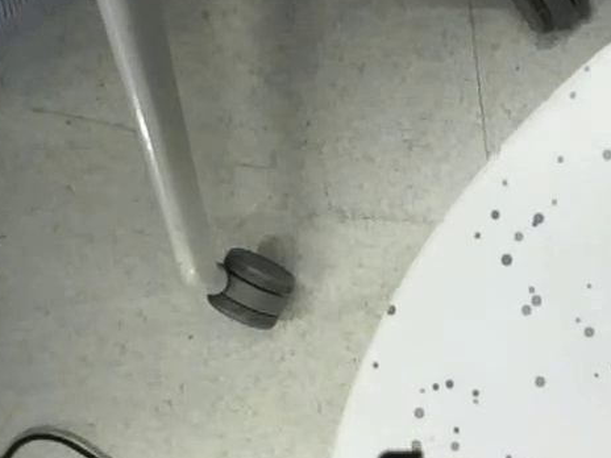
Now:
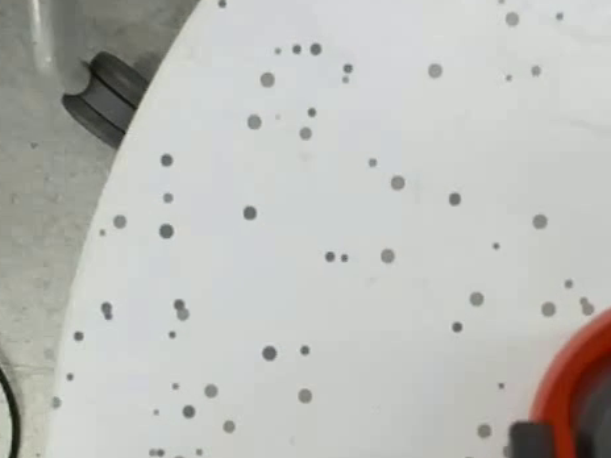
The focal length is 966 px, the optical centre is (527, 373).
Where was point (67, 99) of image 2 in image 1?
[212, 298]
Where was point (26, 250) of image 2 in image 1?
[203, 428]
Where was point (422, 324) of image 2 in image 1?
out of view
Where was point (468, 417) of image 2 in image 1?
out of view
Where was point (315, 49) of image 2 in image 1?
[449, 384]
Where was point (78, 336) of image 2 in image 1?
out of view
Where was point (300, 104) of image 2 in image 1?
[447, 426]
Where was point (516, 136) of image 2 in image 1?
out of view
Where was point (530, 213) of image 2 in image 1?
out of view
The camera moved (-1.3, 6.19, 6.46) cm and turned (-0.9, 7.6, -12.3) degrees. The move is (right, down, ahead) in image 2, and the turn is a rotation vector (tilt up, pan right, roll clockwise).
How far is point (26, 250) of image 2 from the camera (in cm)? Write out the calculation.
Match in image 1: (203, 428)
Lens distortion: small
Without the rotation = (203, 428) rotated by (0.9, -7.6, 12.3) degrees = (51, 327)
Shift in y = 327 - 250 = 77 px
Pixels from centre = 327 - 373 = -46 px
Depth = (focal length * move down - pixels from centre * move ahead) / shift = (966 * 6.19 - (-46) * 6.46) / 77 = (5979.54 - (-297.16)) / 77 = 6276.7 / 77 = 81.5 cm
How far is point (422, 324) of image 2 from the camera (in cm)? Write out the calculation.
Match in image 1: out of view, so can't triangulate
Depth: about 21.8 cm
